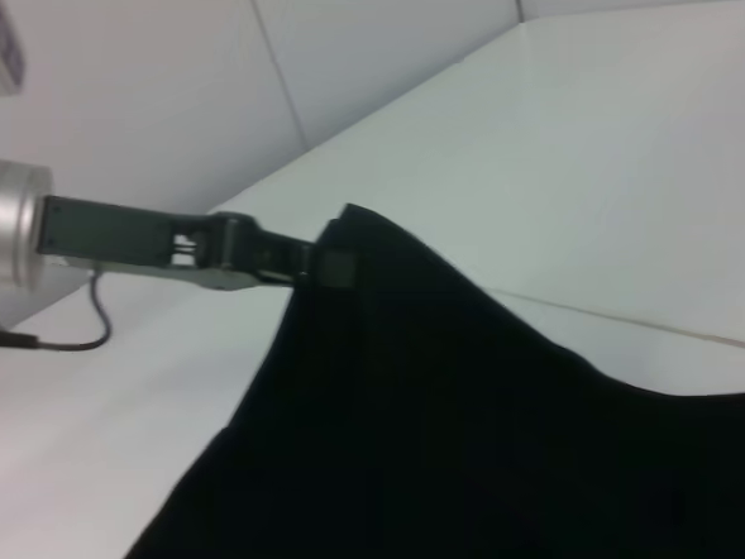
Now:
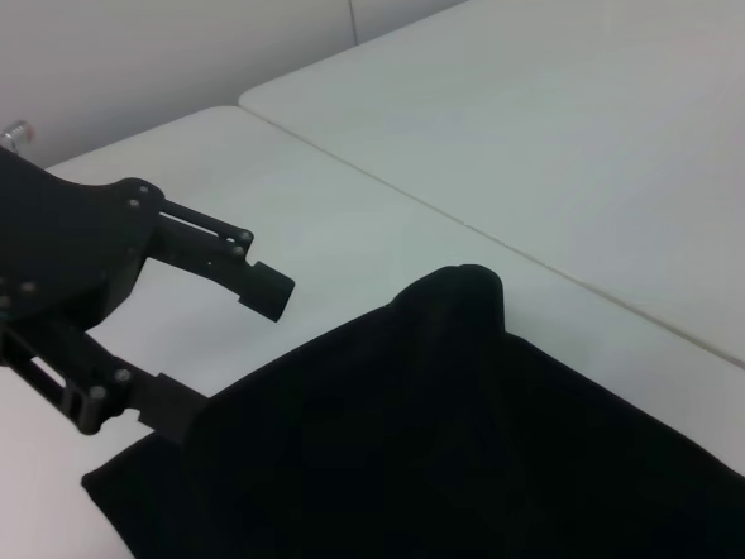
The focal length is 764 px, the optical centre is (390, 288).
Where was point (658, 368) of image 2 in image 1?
[640, 358]
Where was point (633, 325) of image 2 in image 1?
[608, 326]
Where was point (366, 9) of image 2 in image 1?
[308, 120]
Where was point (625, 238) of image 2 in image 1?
[585, 255]
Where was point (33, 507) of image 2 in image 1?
out of view
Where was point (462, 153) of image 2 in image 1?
[420, 218]
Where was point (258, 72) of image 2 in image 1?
[219, 194]
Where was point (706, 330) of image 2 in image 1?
[677, 315]
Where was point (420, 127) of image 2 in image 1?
[377, 205]
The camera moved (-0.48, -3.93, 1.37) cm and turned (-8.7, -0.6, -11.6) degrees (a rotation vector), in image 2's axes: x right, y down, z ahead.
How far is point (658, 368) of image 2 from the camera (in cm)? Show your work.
In image 1: (640, 358)
Lens distortion: small
Without the rotation = (640, 358) rotated by (8.7, 0.6, 11.6) degrees = (640, 292)
Disparity in y = 292 − 368 = -76 px
Pixels from centre = 292 − 288 = 4 px
Depth = (focal length × move down − pixels from centre × move ahead) / disparity = (764 × (-3.93) − 4 × 1.37) / (-76) = (-3002.52 − 5.48) / (-76) = -3008 / (-76) = 39.6 cm
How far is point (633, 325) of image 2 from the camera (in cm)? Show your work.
In image 1: (608, 326)
Lens distortion: small
Without the rotation = (608, 326) rotated by (8.7, 0.6, 11.6) degrees = (616, 255)
Disparity in y = 255 − 325 = -70 px
Pixels from centre = 255 − 288 = -33 px
Depth = (focal length × move down − pixels from centre × move ahead) / disparity = (764 × (-3.93) − (-33) × 1.37) / (-70) = (-3002.52 − (-45.21)) / (-70) = -2957.31 / (-70) = 42.2 cm
